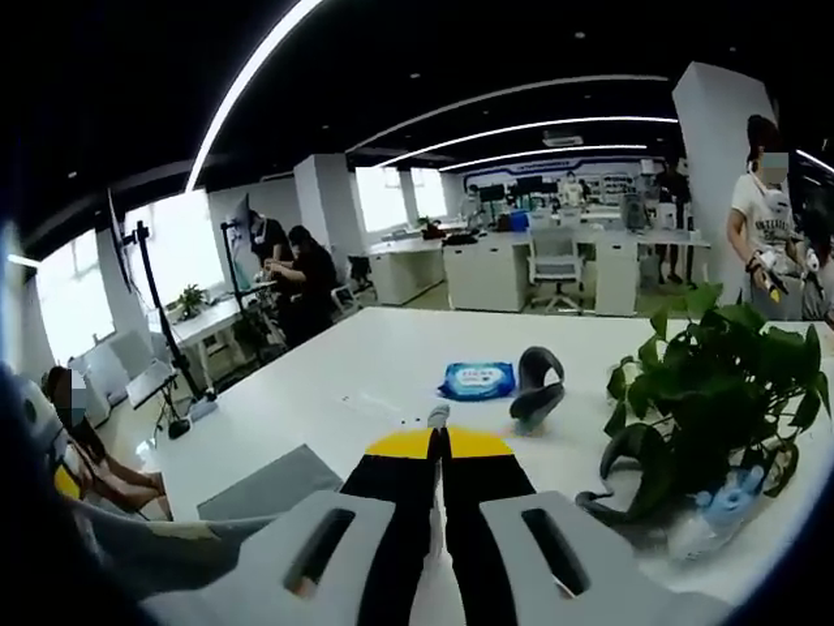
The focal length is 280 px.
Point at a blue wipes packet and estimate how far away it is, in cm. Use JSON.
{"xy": [476, 380], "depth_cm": 62.2}
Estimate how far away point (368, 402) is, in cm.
64.4
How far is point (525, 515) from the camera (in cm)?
5.1
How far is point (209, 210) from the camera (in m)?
3.292
